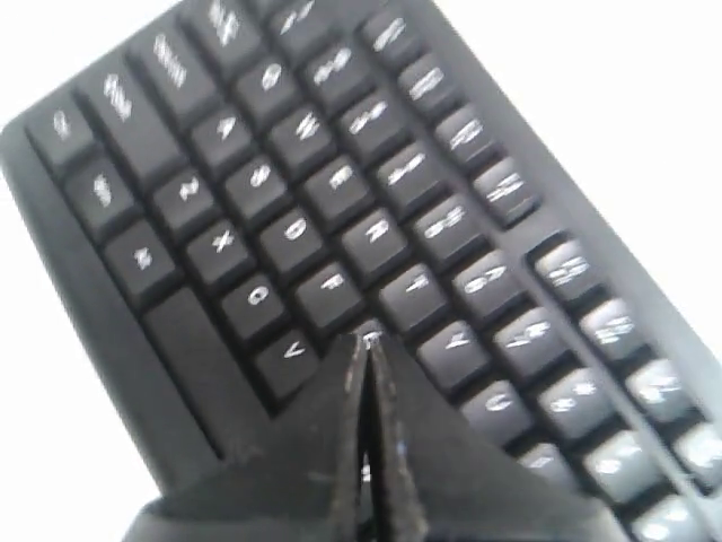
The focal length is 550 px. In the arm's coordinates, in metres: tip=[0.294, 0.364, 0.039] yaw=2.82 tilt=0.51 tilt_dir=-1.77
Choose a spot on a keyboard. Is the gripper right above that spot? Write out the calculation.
Keyboard: at (282, 169)
Going straight down, the gripper lands at: (371, 391)
Error right in the image ≈ -0.027 m
Error up in the image ≈ 0.063 m
Image right, in the arm's axes = (cos(yaw), sin(yaw)) = (cos(2.82), sin(2.82)) = (-0.949, 0.316)
Image up, in the arm's axes = (-sin(yaw), cos(yaw)) = (-0.316, -0.949)
Move = error right × image right + error up × image up = -0.027 × (-0.949, 0.316) + 0.063 × (-0.316, -0.949) = (0.006, -0.068) m
Goal = tip + move = (0.294, 0.364) + (0.006, -0.068) = (0.300, 0.296) m
Distance to move = √(0.006² + (-0.068)²) = 0.068 m
Lined up (within 0.02 m)? 0.068 ≥ 0.02, so no
